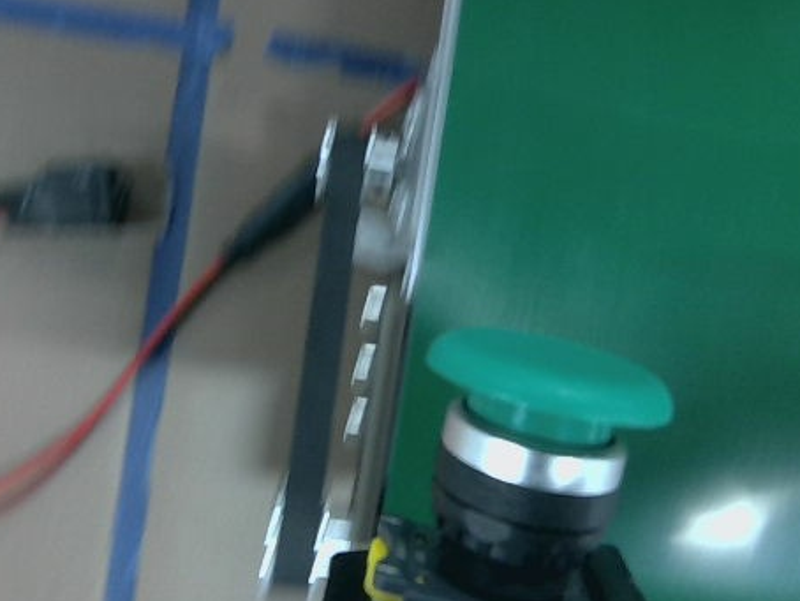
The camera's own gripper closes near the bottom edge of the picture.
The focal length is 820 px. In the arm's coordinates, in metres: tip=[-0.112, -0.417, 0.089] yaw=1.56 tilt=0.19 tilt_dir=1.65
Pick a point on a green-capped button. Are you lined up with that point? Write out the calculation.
Green-capped button: at (554, 390)
Going straight down, the gripper lands at: (471, 597)
Gap right in the image ≈ -0.001 m
Gap up in the image ≈ 0.051 m
Image right, in the arm's axes = (cos(yaw), sin(yaw)) = (cos(1.56), sin(1.56)) = (0.011, 1.000)
Image up, in the arm's axes = (-sin(yaw), cos(yaw)) = (-1.000, 0.011)
Move = gap right · image right + gap up · image up = -0.001 · (0.011, 1.000) + 0.051 · (-1.000, 0.011) = (-0.051, 0.000) m
Target = tip + move = (-0.112, -0.417) + (-0.051, 0.000) = (-0.163, -0.417) m
Length of the move = √((-0.051)² + 0.000²) = 0.051 m
Lined up (within 0.02 m)? 0.051 ≥ 0.02, so no
